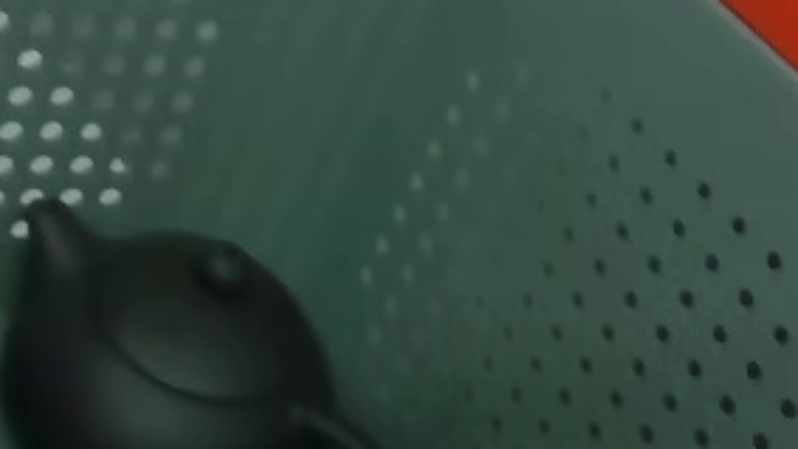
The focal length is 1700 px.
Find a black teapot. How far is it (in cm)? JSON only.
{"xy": [184, 399], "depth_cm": 38.5}
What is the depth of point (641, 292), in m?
0.375
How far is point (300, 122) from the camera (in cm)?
44.0
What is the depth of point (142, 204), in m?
0.437
